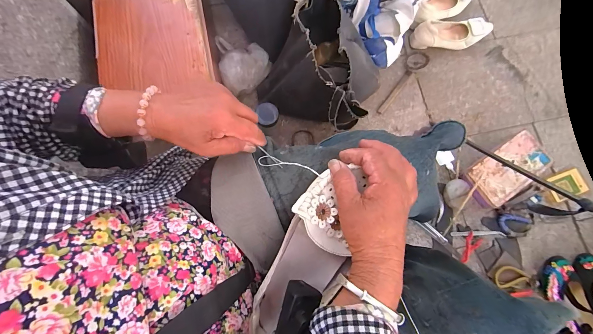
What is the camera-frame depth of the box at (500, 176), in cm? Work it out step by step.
Opposite edges: (474, 196), (541, 148)
Real size across the view ≈ 22.7 cm
Size in the image = √((541 - 474)² + (196 - 148)²) = 82 px
Focal length ≈ 270 px
Distance = focal length × real size / size in the image = 270 × 22.7 / 82 = 74.7 cm
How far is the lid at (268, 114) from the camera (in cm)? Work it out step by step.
Opposite edges: (267, 102), (267, 127)
Real size across the view ≈ 6.4 cm
Size in the image = 127 - 102 = 25 px
Distance = focal length × real size / size in the image = 270 × 6.4 / 25 = 69.1 cm
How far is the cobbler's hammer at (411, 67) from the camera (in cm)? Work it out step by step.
Opposite edges: (428, 55), (376, 111)
Real size across the view ≈ 22.7 cm
Size in the image = √((428 - 376)² + (111 - 55)²) = 76 px
Distance = focal length × real size / size in the image = 270 × 22.7 / 76 = 80.6 cm
